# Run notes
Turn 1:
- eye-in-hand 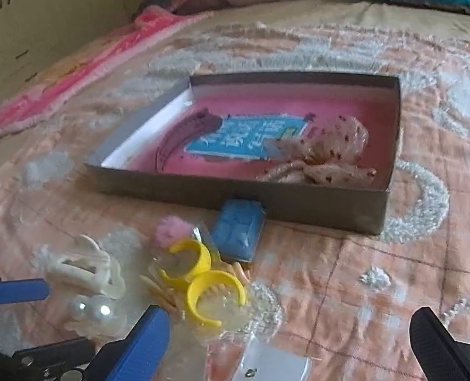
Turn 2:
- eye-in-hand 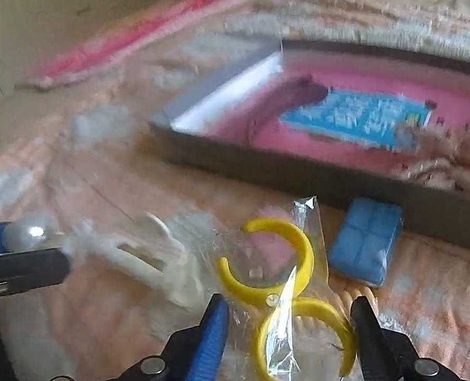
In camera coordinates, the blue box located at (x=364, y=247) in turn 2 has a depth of 0.15 meters.
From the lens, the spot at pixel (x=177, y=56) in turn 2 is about 0.53 meters away.
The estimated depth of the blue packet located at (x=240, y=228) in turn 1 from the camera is 0.23 meters.
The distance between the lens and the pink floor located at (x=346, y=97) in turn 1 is 0.38 meters.
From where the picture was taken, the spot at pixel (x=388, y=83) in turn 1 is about 0.35 meters away.
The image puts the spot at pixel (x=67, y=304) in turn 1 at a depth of 0.24 meters.
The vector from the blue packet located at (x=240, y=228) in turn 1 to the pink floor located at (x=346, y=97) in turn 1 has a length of 0.25 meters.
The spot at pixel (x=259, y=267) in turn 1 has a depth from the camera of 0.23 meters.
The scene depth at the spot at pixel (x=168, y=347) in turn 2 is 0.08 meters.
